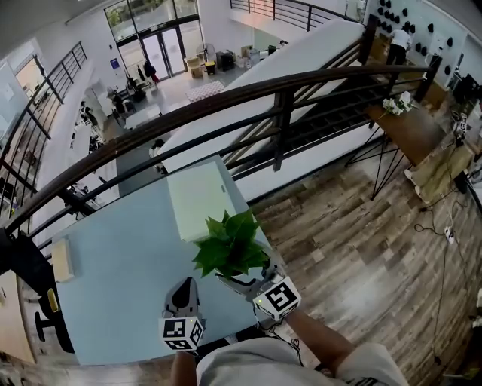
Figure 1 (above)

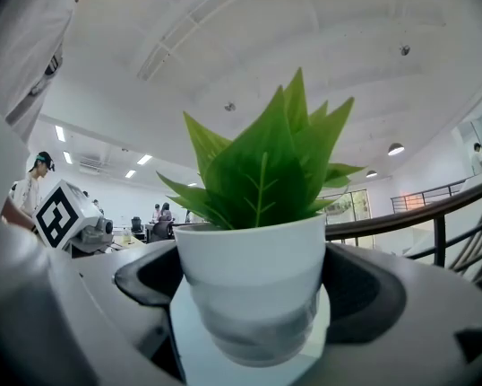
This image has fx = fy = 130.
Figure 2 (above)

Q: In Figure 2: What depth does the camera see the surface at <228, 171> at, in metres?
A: Around 0.088 metres.
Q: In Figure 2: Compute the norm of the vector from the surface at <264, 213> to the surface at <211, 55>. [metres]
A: Looks like 2.793 metres.
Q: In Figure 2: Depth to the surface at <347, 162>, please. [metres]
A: Approximately 5.148 metres.
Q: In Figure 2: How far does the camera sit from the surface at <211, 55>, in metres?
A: The surface at <211, 55> sits about 1.592 metres away.
